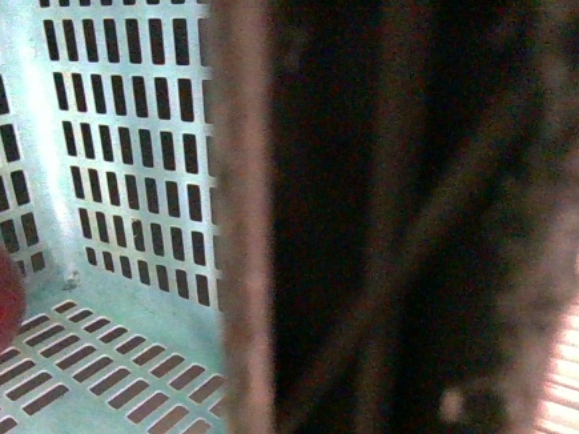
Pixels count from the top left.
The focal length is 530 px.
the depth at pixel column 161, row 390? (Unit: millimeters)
approx. 255 mm
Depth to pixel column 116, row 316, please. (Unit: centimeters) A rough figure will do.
approx. 30 cm
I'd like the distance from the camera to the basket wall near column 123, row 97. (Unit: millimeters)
approx. 259 mm
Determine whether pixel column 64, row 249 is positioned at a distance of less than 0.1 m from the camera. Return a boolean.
false
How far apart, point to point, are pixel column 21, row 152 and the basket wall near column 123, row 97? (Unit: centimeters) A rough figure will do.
approx. 7 cm
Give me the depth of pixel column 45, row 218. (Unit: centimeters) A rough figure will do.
approx. 30 cm
